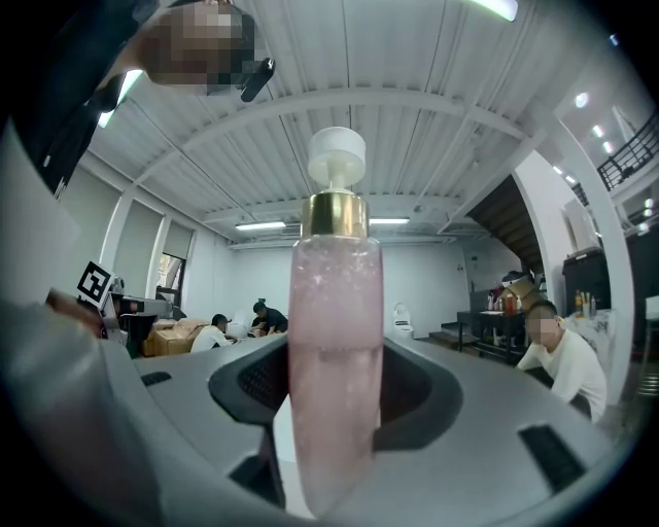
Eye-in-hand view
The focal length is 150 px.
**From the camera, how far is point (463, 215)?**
2531mm from the camera.

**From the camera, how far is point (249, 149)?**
1592mm from the camera.

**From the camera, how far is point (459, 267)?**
3634mm from the camera.

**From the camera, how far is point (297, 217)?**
3357mm from the camera.

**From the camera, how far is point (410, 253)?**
3858mm from the camera.

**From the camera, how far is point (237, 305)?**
4029mm from the camera.

